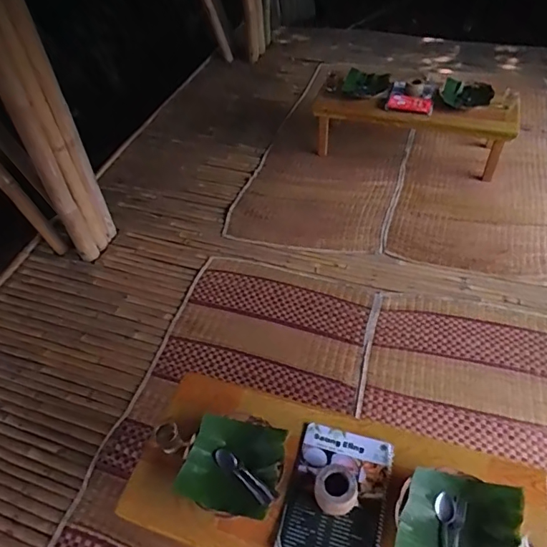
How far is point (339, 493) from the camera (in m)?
0.998
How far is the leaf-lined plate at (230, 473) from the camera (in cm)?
110.0
